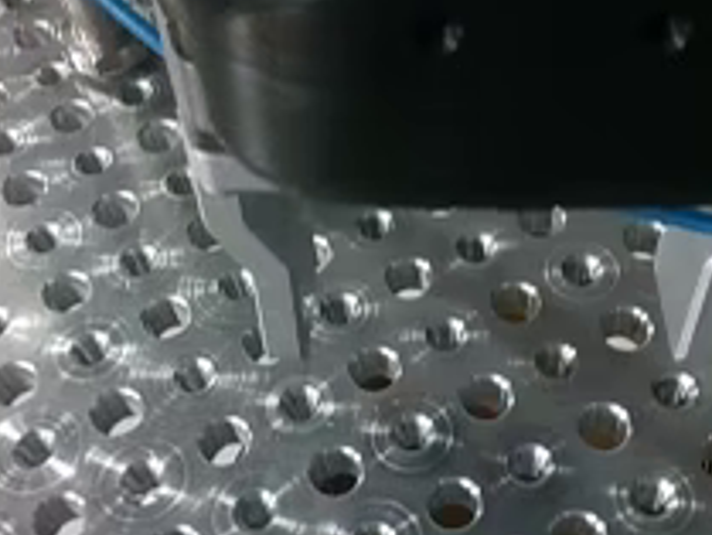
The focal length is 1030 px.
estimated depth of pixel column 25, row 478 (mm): 175
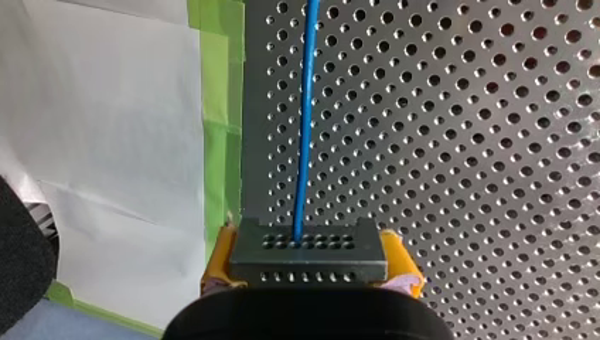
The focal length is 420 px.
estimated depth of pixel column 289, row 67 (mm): 349
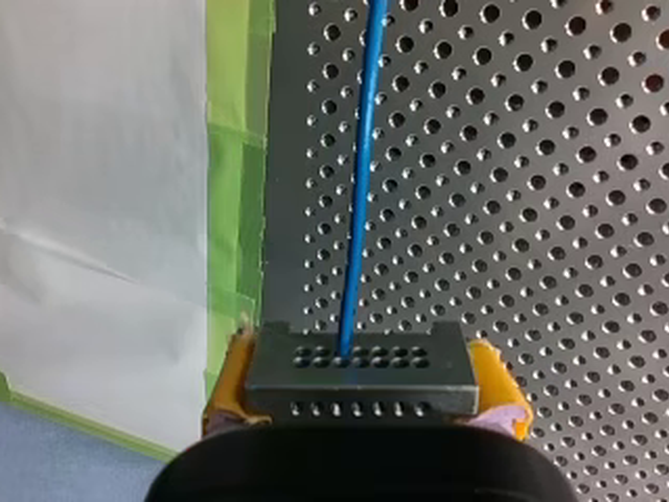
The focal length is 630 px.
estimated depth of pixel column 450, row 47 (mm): 321
